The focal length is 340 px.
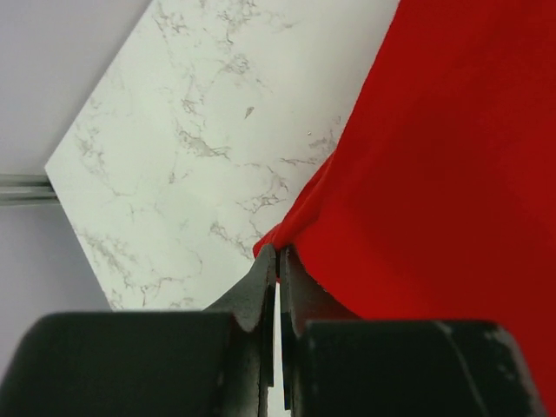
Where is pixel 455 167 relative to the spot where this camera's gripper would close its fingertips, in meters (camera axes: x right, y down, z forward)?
(0.100, -0.043, 0.045)

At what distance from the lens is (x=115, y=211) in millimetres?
392

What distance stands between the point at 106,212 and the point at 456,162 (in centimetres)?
37.2

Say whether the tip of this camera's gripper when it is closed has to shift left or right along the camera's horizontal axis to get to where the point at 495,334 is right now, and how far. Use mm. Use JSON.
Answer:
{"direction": "right", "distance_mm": 22}

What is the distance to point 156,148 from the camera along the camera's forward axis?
355 millimetres

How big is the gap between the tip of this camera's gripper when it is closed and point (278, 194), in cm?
14.5

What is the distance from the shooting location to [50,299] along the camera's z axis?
41.1cm

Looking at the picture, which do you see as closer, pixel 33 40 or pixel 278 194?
pixel 278 194

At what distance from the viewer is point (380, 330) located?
33 millimetres

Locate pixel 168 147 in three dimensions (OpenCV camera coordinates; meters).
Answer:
(-0.116, -0.064, 0.347)

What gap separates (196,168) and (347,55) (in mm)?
170

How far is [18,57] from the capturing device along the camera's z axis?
0.324 metres

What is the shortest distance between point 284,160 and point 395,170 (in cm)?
10.9

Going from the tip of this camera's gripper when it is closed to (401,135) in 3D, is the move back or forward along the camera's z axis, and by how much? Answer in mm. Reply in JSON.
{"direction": "forward", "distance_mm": 52}

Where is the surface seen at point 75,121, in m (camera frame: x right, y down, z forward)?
(-0.257, -0.110, 0.417)

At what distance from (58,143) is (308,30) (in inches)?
14.32

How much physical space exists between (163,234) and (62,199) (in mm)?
186

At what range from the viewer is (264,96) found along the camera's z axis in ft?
0.958

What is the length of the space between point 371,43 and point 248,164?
0.453ft

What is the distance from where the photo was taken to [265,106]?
0.958 feet

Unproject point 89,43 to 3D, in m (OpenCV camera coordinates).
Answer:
(-0.202, -0.174, 0.352)

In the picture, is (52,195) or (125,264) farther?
(52,195)

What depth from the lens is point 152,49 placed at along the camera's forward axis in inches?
13.76

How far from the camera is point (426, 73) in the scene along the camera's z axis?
19.4 centimetres

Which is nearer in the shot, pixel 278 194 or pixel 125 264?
pixel 278 194

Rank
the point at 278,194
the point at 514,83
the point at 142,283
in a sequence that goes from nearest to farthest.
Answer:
1. the point at 514,83
2. the point at 278,194
3. the point at 142,283

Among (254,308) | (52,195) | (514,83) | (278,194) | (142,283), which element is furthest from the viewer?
(52,195)
